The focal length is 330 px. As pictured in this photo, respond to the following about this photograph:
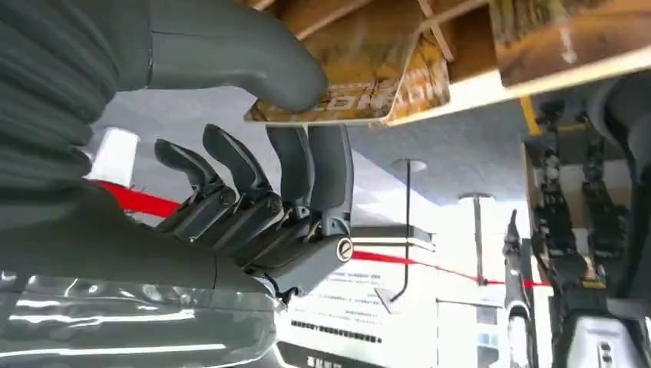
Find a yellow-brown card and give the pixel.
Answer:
(361,85)

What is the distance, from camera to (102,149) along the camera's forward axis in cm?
256.4
